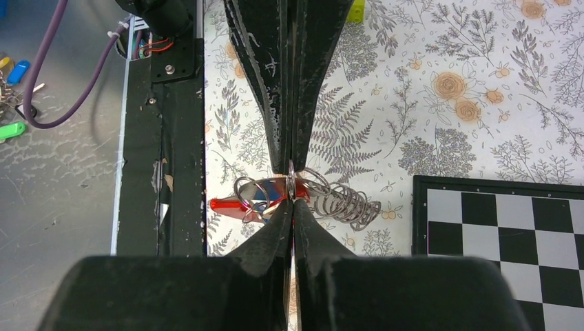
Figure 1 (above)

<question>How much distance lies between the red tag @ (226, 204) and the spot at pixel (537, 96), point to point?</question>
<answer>roughly 403 mm</answer>
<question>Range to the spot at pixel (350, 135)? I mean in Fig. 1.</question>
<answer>roughly 386 mm</answer>
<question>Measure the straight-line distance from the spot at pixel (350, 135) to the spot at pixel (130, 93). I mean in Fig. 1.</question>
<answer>roughly 337 mm</answer>
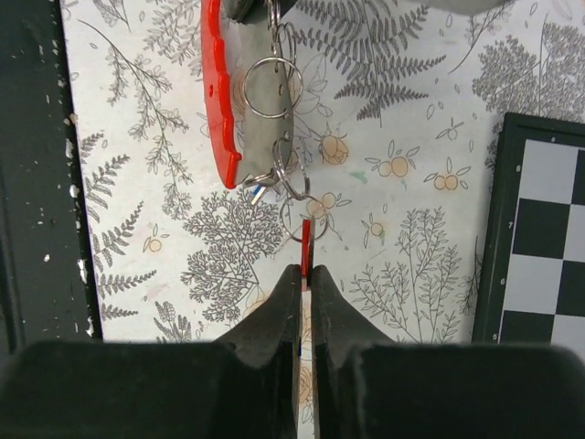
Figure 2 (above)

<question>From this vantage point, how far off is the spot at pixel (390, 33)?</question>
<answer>roughly 249 mm</answer>
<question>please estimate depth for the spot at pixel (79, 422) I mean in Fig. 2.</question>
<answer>roughly 31 mm</answer>
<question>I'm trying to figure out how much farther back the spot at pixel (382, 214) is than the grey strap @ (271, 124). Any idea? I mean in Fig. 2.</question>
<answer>roughly 94 mm</answer>
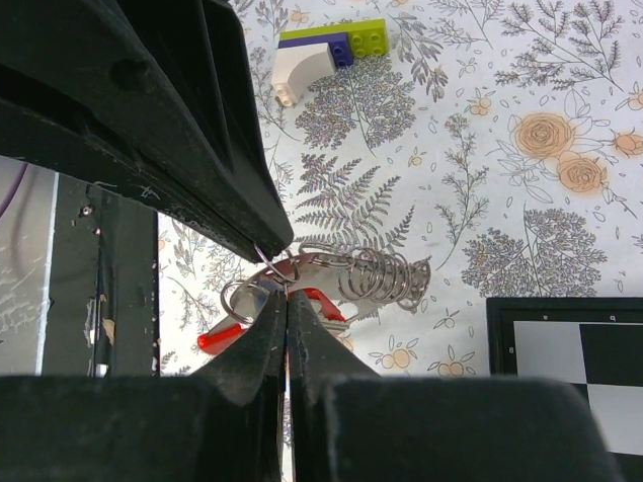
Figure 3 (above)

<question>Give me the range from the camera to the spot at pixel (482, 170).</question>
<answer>roughly 343 mm</answer>
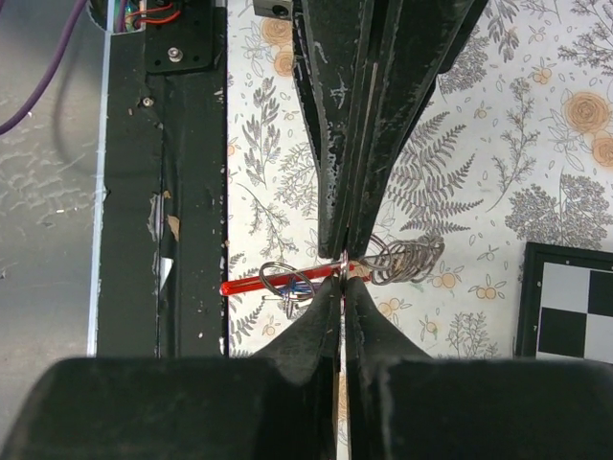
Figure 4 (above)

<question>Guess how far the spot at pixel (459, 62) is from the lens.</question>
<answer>roughly 379 mm</answer>
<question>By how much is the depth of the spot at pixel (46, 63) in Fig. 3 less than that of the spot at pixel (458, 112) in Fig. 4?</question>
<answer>294 mm</answer>
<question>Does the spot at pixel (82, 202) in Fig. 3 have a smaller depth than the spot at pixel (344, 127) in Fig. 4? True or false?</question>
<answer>false</answer>
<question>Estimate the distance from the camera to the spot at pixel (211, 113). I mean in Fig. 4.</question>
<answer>roughly 416 mm</answer>
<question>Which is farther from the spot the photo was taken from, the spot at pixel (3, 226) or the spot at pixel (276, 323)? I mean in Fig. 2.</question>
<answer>the spot at pixel (3, 226)</answer>
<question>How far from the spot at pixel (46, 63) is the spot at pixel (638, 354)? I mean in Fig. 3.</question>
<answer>roughly 311 mm</answer>
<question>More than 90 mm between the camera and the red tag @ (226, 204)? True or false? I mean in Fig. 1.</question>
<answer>true</answer>
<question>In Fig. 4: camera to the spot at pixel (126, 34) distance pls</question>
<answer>roughly 448 mm</answer>
